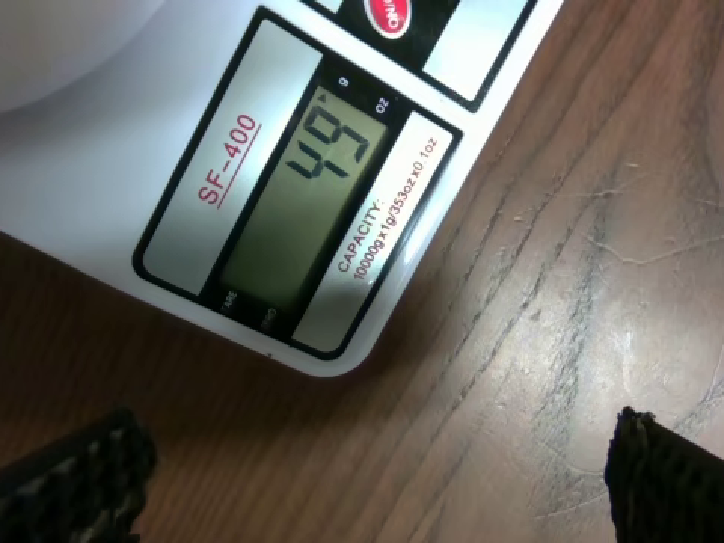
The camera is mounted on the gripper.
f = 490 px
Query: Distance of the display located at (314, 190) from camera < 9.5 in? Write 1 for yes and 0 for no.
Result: 1
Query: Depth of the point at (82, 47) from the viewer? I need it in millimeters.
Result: The camera is 107 mm from the point at (82, 47).
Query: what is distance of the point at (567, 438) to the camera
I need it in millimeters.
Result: 153 mm.
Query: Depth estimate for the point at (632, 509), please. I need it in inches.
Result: Approximately 3.5 in.
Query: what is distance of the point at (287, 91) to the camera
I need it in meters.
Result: That's 0.117 m.
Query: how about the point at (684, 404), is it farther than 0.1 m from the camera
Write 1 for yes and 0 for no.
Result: 1
